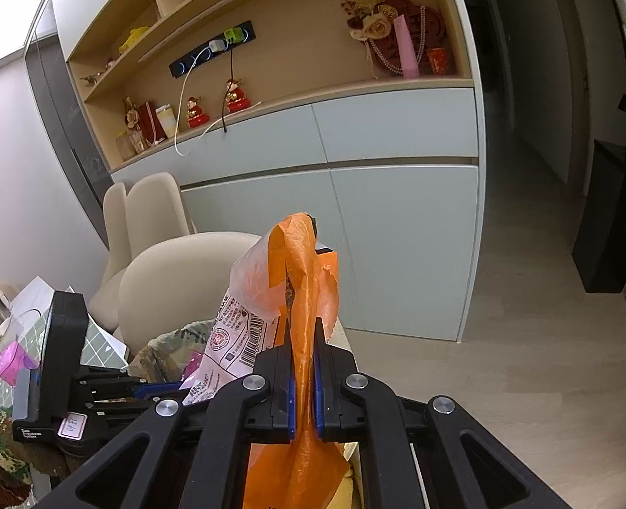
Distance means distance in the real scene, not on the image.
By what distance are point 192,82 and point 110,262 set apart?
1.102 meters

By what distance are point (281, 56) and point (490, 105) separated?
2.956 meters

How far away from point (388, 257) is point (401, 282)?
0.388 ft

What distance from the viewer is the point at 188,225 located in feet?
2.841

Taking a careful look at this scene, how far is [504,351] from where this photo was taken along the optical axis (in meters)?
0.908

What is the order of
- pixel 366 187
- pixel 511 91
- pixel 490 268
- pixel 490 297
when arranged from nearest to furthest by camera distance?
1. pixel 366 187
2. pixel 490 297
3. pixel 490 268
4. pixel 511 91

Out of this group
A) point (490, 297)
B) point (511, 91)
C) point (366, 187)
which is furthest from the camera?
point (511, 91)

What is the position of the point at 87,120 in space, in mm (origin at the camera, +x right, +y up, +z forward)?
(-1214, 744, 1017)

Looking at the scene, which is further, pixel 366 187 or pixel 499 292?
pixel 499 292

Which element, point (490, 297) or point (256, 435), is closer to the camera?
point (256, 435)

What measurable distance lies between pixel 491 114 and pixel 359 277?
3.077 meters

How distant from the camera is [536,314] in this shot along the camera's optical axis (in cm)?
96.5

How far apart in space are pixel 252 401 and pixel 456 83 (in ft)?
2.291

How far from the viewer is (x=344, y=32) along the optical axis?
717mm

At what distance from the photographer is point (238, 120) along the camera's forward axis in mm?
770

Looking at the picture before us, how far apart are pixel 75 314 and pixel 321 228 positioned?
83.4cm

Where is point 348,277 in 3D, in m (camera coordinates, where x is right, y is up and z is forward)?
(0.132, -0.084, 1.029)

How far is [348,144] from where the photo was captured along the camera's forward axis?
2.323 feet

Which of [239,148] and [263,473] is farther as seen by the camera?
[239,148]

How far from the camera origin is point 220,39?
81.4 cm

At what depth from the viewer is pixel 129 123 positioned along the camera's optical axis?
1212 mm

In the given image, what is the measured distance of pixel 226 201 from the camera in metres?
1.011

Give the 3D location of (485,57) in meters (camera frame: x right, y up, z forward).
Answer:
(1.968, 2.212, 2.105)
